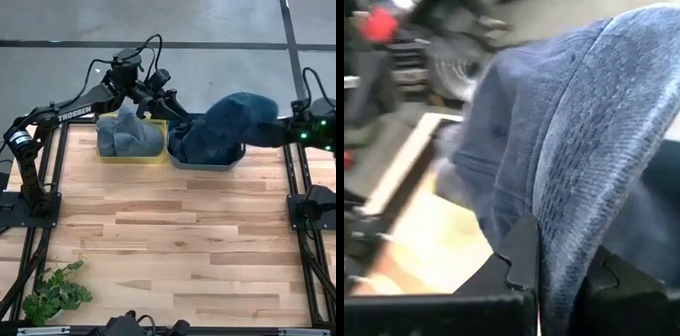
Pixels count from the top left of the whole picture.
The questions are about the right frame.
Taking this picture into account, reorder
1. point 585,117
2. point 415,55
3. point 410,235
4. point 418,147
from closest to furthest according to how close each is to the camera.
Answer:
point 585,117
point 415,55
point 410,235
point 418,147

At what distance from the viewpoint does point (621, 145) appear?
0.234 feet

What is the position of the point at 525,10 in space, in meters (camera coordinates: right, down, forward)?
(0.134, -1.578, 3.187)

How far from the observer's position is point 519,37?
292.5 cm

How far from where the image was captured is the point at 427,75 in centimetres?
31.9

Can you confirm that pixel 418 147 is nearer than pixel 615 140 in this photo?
No

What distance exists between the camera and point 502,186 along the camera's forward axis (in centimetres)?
14.3

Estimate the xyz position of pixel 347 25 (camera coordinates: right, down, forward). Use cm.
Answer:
(-14.6, -12.7, 28.4)

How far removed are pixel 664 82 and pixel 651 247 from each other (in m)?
0.321

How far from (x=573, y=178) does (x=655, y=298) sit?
47 millimetres

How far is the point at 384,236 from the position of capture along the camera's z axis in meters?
0.751

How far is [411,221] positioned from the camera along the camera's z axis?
0.752 metres

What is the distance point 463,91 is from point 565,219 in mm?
2247

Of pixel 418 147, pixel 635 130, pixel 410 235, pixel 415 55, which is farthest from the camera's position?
pixel 418 147

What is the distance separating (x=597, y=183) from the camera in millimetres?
73

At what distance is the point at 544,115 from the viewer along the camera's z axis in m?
0.122

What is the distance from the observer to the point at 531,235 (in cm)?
8.5

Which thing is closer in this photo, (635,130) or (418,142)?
(635,130)

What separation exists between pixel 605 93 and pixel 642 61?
0.040 feet

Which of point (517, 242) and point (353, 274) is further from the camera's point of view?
point (353, 274)

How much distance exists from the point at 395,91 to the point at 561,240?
0.897 feet

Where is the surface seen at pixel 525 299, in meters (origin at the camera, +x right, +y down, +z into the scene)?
(0.002, 0.015, 0.037)

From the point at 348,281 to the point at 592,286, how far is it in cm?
83.2
